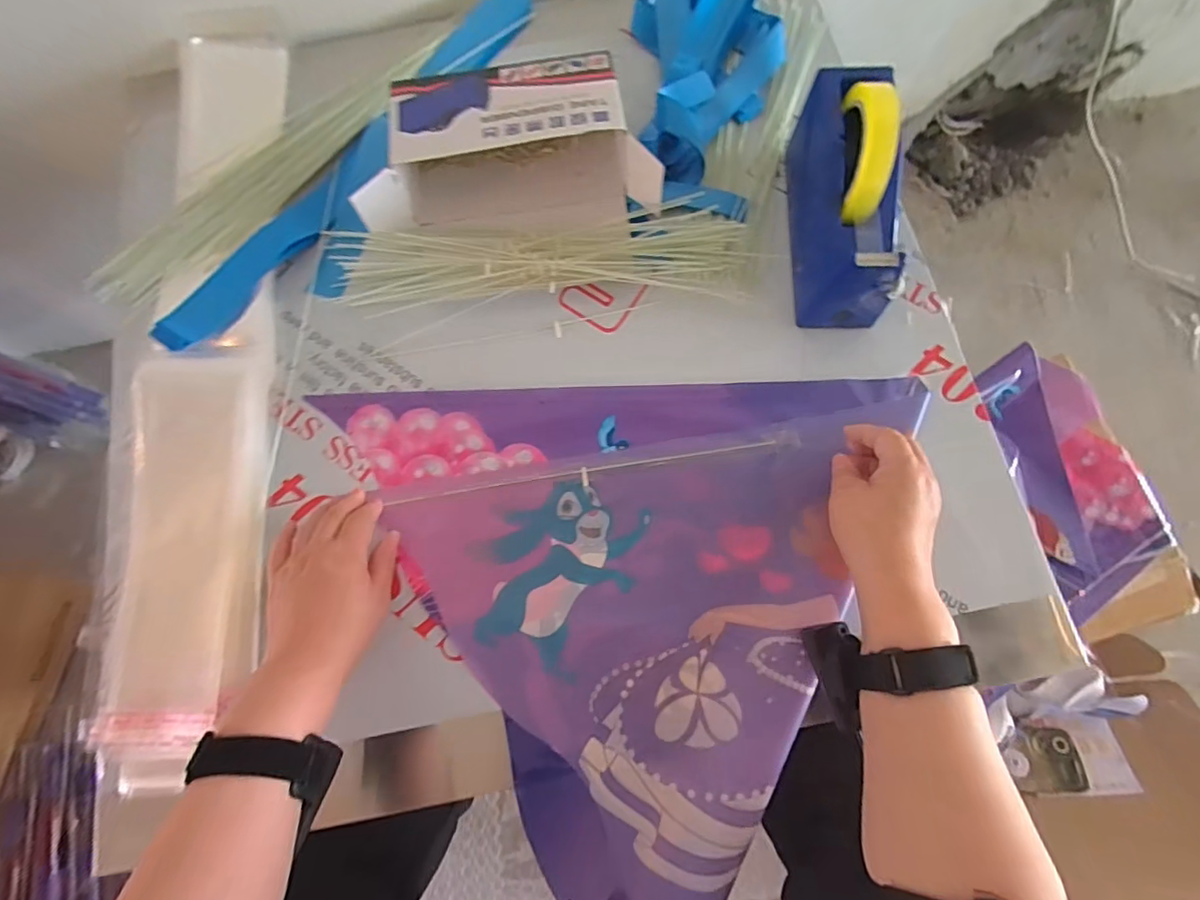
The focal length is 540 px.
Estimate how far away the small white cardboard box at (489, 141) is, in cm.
51.6
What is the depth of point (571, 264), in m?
0.507
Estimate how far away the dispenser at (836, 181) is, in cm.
46.5
